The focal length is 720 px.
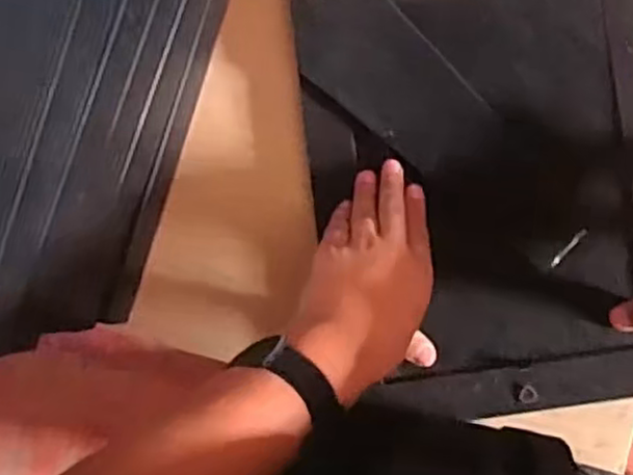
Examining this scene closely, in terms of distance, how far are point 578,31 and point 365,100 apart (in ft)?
0.589

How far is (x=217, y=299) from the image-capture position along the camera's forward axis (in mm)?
612

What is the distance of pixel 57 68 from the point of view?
1.447ft

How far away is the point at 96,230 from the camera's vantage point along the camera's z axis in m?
0.534

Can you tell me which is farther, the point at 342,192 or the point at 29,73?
the point at 342,192

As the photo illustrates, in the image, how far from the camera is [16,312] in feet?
1.592

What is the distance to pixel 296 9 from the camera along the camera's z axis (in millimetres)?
587

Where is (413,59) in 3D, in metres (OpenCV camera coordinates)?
(0.077, -0.141, 0.567)

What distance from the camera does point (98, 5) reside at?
45.6 cm

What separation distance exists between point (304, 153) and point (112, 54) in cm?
16.9

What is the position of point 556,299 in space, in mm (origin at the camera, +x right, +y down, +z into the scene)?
(184, 49, 536)

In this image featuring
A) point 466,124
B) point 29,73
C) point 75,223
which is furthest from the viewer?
point 466,124

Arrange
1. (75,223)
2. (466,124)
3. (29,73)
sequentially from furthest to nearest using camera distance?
(466,124) → (75,223) → (29,73)

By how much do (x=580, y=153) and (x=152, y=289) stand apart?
1.157 feet

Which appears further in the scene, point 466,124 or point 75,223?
point 466,124

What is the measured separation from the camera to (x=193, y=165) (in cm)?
61.3

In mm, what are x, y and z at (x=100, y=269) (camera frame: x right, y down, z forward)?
(-144, 21, 557)

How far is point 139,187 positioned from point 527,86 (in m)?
0.300

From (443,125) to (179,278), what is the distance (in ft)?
0.787

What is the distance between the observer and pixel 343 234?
518 millimetres

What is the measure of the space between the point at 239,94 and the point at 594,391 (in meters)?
0.365

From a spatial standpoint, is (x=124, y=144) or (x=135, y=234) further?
(x=135, y=234)

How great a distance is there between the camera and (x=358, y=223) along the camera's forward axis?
526 millimetres
